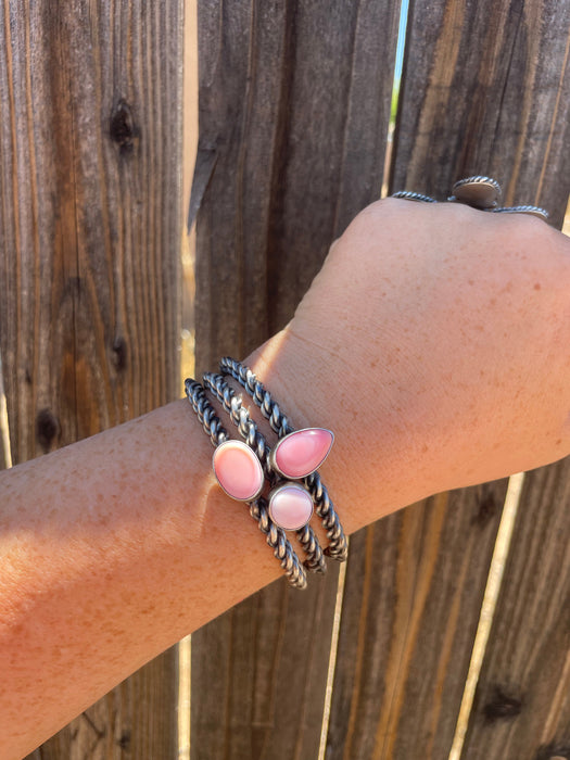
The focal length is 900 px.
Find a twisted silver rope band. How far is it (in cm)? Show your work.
Pixel: (254, 506)
Opposite edges: (187, 380), (304, 586)
Span in pixels = sqrt((304 - 187)**2 + (586 - 380)**2) = 237 px
True span ~ 6.3 cm
Distance from the camera = focal length * true span / span in pixels = 900 * 6.3 / 237 = 23.9 cm
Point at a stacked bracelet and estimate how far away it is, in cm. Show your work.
Pixel: (271, 469)
Opposite edges: (213, 374), (324, 571)
Span in pixels = sqrt((324 - 213)**2 + (571 - 374)**2) = 226 px
True span ~ 5.9 cm
Distance from the camera = focal length * true span / span in pixels = 900 * 5.9 / 226 = 23.5 cm
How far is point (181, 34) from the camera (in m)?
0.31
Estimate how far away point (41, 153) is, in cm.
32.5
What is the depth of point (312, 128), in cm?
32.5
